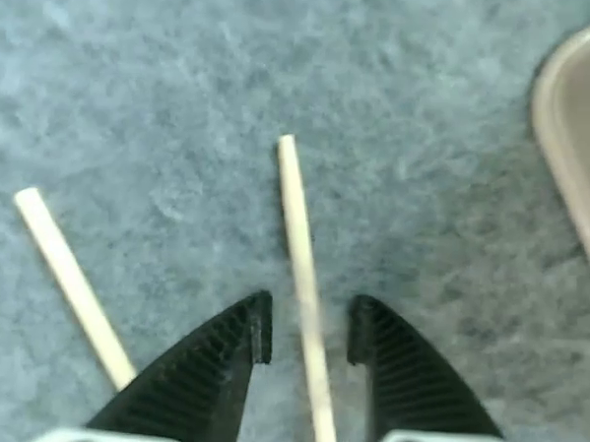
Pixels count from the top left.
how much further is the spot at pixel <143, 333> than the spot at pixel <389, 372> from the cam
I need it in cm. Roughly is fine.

3 cm

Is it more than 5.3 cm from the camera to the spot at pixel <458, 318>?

yes

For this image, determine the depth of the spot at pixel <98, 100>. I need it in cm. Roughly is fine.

11 cm

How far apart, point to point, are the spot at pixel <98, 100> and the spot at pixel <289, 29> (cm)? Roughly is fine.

5 cm

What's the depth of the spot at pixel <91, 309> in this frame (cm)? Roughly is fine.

12 cm

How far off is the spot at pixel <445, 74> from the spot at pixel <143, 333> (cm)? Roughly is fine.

10 cm

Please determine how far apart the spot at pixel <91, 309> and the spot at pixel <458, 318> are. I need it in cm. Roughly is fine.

10 cm

